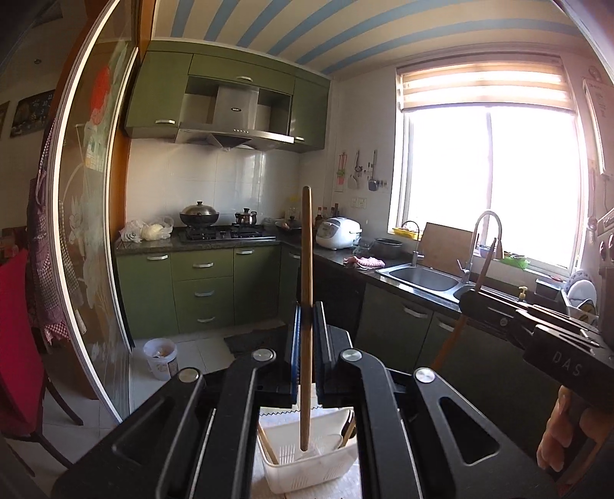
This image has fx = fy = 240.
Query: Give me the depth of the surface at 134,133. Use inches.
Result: Around 50.7 inches.
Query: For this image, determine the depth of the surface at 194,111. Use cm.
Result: Around 164.7 centimeters.
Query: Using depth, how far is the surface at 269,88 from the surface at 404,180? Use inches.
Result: Around 52.5 inches.
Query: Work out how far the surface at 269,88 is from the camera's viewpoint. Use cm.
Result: Around 162.2 centimeters.
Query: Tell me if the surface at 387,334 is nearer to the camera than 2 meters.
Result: Yes.
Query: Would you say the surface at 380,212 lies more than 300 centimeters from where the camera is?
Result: No.
